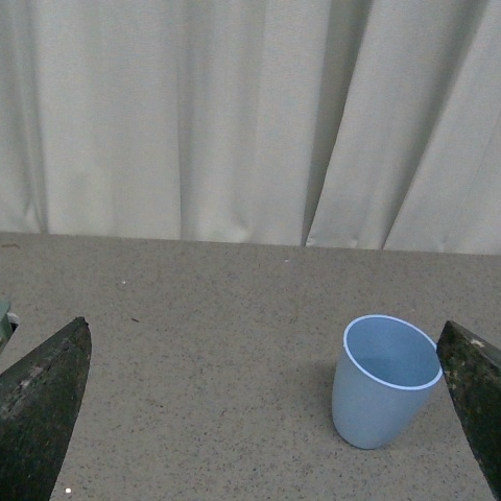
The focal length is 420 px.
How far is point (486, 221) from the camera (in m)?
0.641
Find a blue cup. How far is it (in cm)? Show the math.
Position in the image: (388, 367)
Endpoints: (371, 448), (401, 320)
Size in pixels = sqrt((401 - 371)**2 + (448 - 320)**2) = 131 px
Actual size ~ 11.8 cm
Distance = focal length * actual size / size in pixels = 420 * 11.8 / 131 = 37.8 cm
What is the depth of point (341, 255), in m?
0.650
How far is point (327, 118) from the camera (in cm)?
56.0
